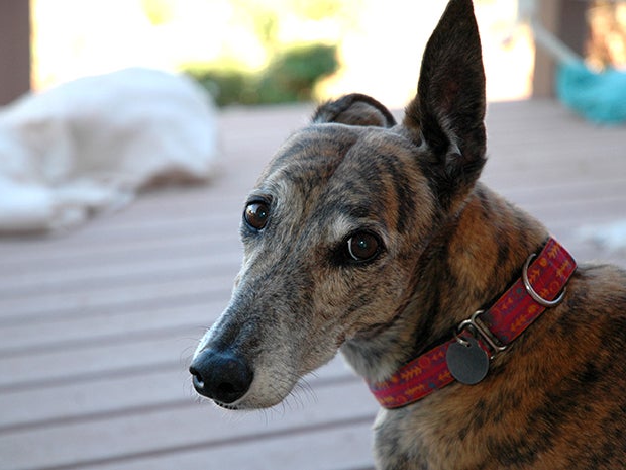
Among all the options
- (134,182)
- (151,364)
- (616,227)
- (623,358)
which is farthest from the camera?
(134,182)

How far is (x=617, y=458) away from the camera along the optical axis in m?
1.59

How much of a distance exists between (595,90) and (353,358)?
5.10 meters

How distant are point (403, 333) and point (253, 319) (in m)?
0.35

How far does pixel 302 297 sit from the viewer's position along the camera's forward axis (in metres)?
1.70

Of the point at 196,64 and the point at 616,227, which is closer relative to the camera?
the point at 616,227

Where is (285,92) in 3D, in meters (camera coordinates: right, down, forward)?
(-0.31, -1.61, 9.91)

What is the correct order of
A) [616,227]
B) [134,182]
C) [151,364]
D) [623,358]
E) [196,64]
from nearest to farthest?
[623,358], [151,364], [616,227], [134,182], [196,64]

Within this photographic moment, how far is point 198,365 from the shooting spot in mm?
1551

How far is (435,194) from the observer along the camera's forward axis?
1.77m

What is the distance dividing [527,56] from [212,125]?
5.04 meters

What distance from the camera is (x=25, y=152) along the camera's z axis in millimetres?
4969

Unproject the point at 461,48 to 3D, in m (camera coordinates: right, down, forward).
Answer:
(0.28, -0.35, 1.64)

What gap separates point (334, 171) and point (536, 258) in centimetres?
43

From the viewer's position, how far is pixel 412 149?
1.82 metres

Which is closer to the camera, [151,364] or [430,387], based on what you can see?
[430,387]

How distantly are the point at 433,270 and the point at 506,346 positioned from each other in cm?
21

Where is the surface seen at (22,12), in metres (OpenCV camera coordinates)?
(-1.93, -1.47, 5.85)

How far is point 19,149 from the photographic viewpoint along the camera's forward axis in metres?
4.95

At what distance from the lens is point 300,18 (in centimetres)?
1165

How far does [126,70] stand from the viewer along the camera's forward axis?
554 cm

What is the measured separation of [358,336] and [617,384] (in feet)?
1.69

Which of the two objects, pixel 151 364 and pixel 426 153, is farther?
pixel 151 364
